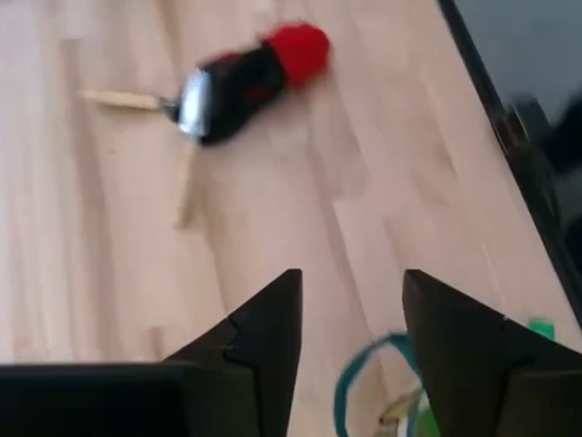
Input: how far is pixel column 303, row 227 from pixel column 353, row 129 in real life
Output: 5.0 inches
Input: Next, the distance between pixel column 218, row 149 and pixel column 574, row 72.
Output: 56.6 inches
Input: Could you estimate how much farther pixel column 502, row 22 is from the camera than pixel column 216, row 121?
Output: 38.3 inches
